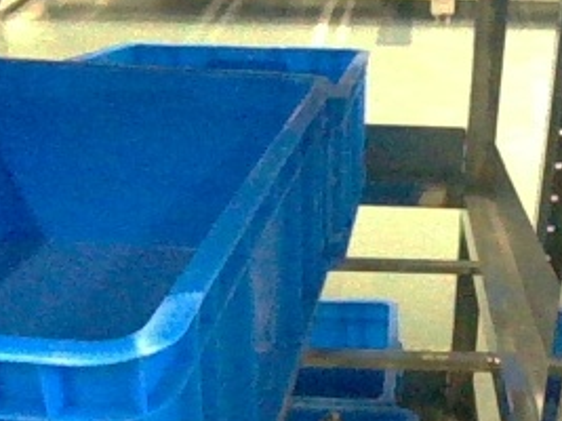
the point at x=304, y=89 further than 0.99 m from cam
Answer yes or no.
no

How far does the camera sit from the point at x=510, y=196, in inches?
36.1

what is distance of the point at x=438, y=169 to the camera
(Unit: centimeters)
111.5

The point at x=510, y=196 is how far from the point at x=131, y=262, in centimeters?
42.5

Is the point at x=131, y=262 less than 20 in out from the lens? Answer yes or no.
no

